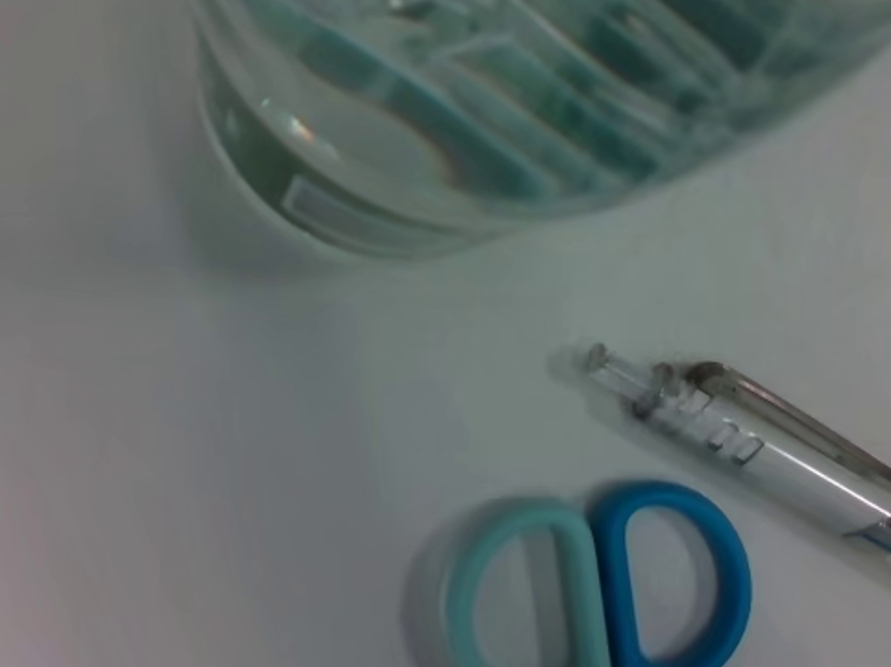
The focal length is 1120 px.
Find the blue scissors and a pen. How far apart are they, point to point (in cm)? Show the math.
Blue scissors: at (592, 544), depth ≈ 19.2 cm
Pen: at (703, 405), depth ≈ 18.9 cm
Offset across the image ≈ 3.0 cm
Depth offset = 19.2 − 18.9 = 0.3 cm
Total distance = √(offset across the image² + depth offset²) = √(3.0² + 0.3²) = 3.0 cm
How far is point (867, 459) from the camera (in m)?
0.197
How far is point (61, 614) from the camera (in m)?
0.179
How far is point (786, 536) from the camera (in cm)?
19.8
